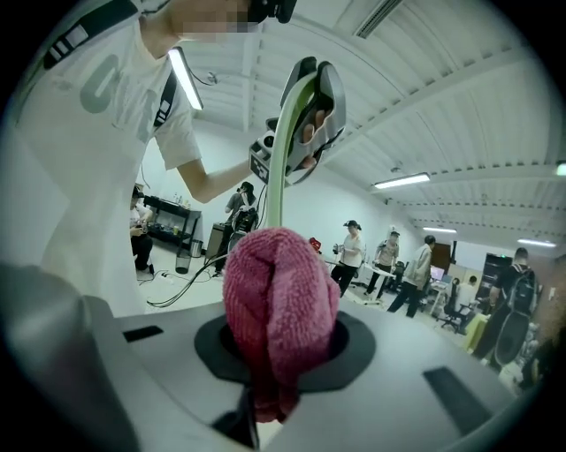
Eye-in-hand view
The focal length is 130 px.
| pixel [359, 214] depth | 349 centimetres |
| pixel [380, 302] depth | 259 centimetres |
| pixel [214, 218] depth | 260 centimetres |
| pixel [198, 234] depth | 255 centimetres |
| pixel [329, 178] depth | 317 centimetres |
